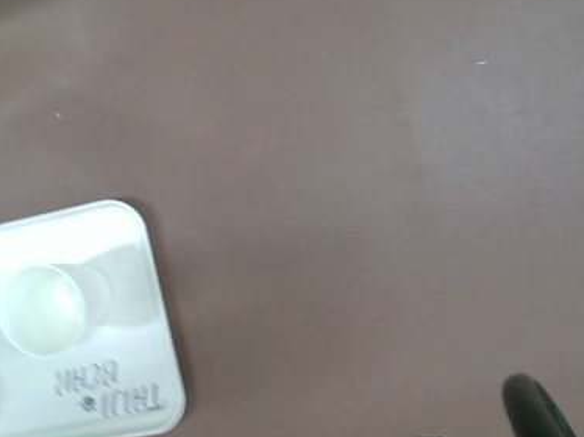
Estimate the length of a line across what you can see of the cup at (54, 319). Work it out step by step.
True size ≈ 8.4 cm
Endpoints: (54, 264), (54, 355)
Apparent size = 355 - 264 = 91 px
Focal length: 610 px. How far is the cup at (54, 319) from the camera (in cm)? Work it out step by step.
Depth = focal length * true size / apparent size = 610 * 8.4 / 91 = 56.3 cm
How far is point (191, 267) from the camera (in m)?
0.56
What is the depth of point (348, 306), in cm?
54.2
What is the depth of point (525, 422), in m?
0.13
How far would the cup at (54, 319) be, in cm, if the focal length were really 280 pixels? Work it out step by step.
Depth = focal length * true size / apparent size = 280 * 8.4 / 91 = 25.8 cm
